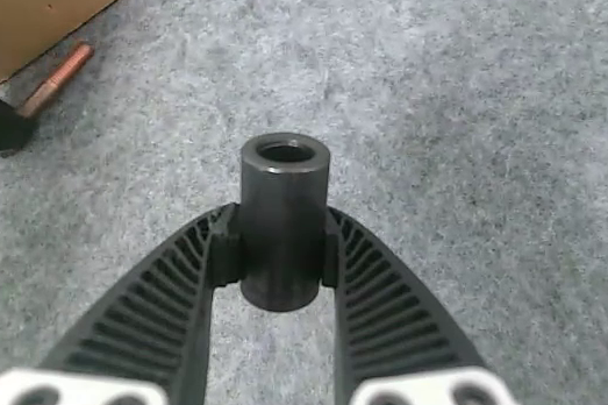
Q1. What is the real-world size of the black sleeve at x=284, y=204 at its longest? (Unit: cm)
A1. 4.3 centimetres.

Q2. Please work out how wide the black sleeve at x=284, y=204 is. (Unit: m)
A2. 0.021 metres.

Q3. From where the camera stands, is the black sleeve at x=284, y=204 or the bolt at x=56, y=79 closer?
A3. The black sleeve.

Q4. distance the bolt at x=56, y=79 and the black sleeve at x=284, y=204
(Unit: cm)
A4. 22.0 centimetres.

